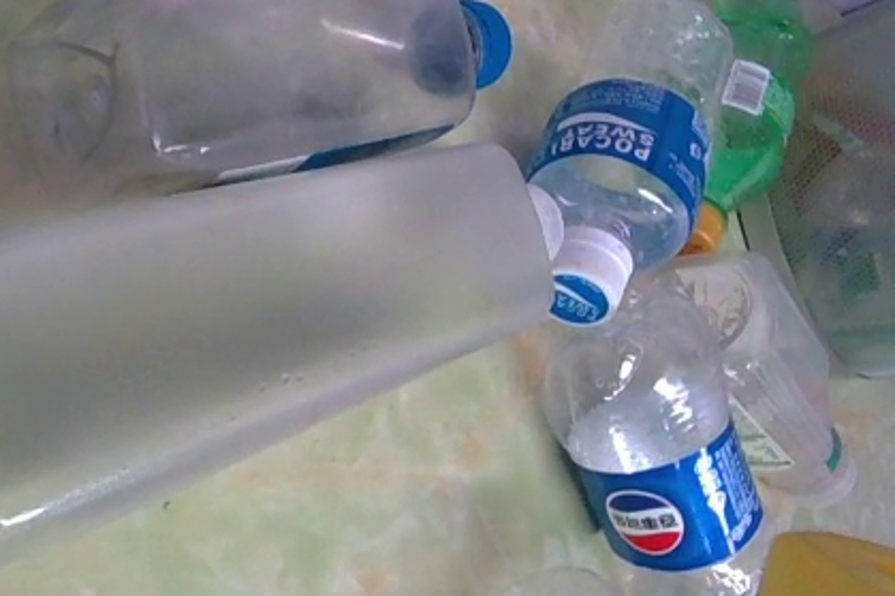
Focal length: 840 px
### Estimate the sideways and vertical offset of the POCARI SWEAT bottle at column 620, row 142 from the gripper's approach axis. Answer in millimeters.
Move the gripper 96 millimeters right and 35 millimeters down.

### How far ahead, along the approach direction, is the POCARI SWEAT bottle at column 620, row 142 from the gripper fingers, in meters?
Roughly 0.210 meters ahead of the tips.

